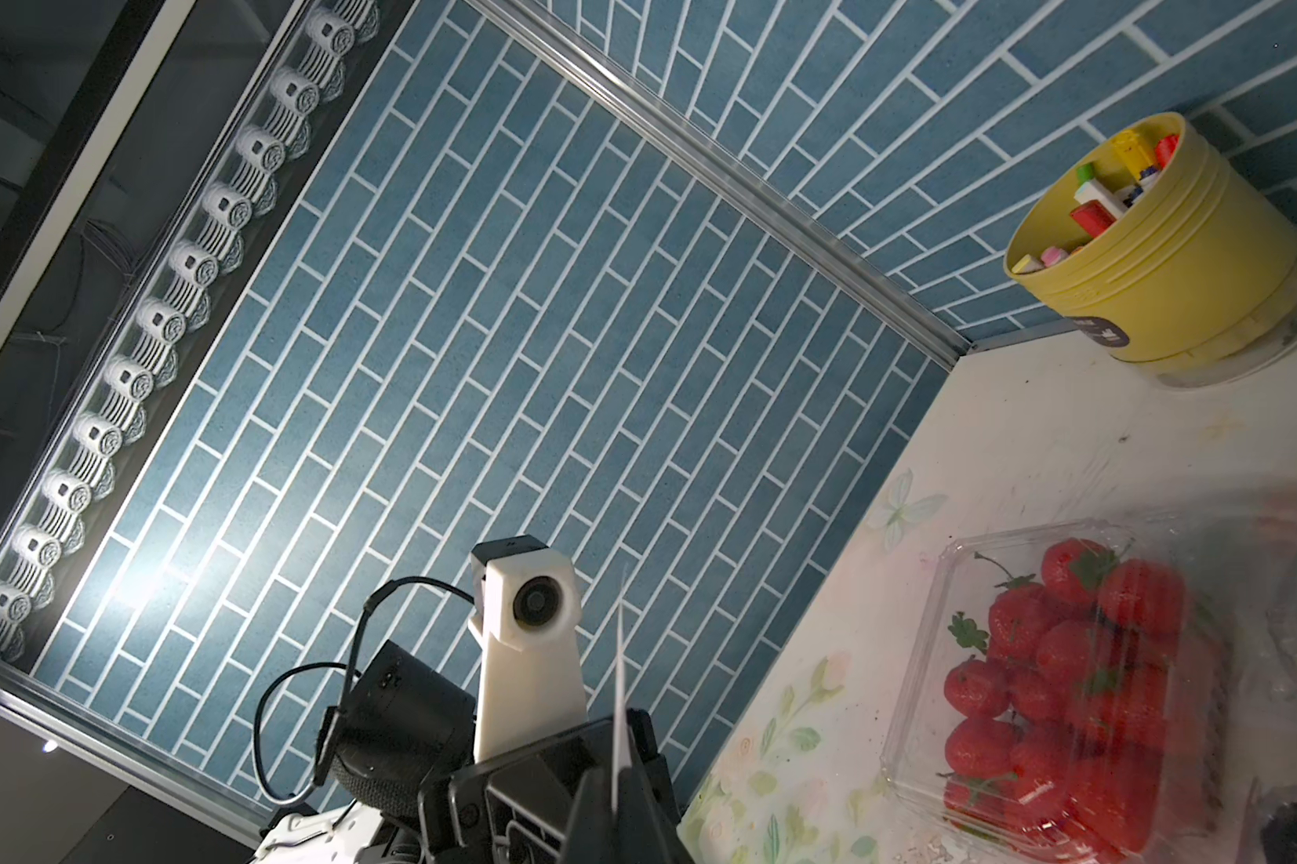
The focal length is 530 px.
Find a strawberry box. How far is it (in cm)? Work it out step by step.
Position in the image: (1056, 736)
Edges: (1029, 863), (1119, 522)
Size in pixels = √((1119 - 1029)² + (863 - 522)²) = 353 px
Actual size ≈ 20.0 cm
Depth = focal length × actual size / size in pixels = 530 × 20.0 / 353 = 30.0 cm
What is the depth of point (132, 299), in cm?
66.7
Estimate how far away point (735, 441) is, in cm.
73.8
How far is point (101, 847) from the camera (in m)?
0.722
